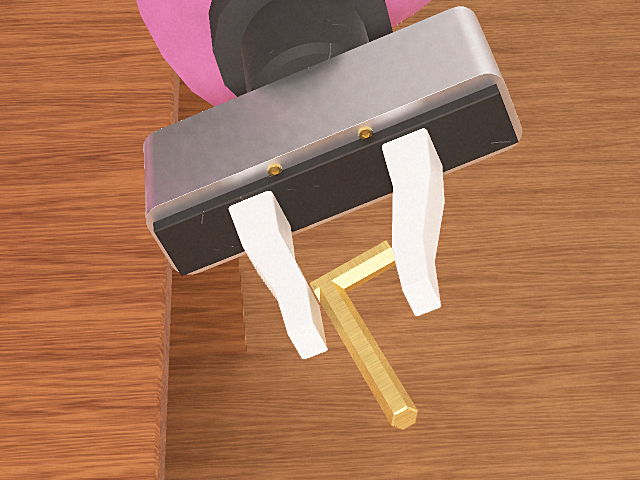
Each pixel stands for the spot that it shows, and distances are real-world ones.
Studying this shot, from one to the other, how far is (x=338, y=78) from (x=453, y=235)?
1276mm

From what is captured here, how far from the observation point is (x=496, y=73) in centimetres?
46.8

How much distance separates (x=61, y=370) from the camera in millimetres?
696

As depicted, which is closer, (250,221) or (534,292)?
(250,221)

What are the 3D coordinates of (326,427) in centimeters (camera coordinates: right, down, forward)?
(0.7, 21.1, 155.1)

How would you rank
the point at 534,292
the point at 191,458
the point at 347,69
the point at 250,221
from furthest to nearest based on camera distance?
1. the point at 534,292
2. the point at 191,458
3. the point at 347,69
4. the point at 250,221

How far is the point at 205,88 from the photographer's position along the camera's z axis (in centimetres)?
61.7

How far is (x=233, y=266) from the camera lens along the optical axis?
1.526m

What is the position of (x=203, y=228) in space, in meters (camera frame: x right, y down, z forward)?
(-0.041, -0.004, 0.484)

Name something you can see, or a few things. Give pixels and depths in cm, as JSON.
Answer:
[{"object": "hex key", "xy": [360, 335], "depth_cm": 41.4}]

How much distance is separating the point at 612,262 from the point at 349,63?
4.184ft

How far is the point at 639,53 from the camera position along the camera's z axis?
79.63 inches

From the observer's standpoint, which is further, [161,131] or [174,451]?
[174,451]

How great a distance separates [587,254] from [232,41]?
1241 millimetres

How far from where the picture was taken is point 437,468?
4.950 feet

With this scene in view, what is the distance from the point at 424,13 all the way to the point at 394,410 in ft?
5.791

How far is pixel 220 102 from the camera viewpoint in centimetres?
61.4

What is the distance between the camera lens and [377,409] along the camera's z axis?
5.143 ft
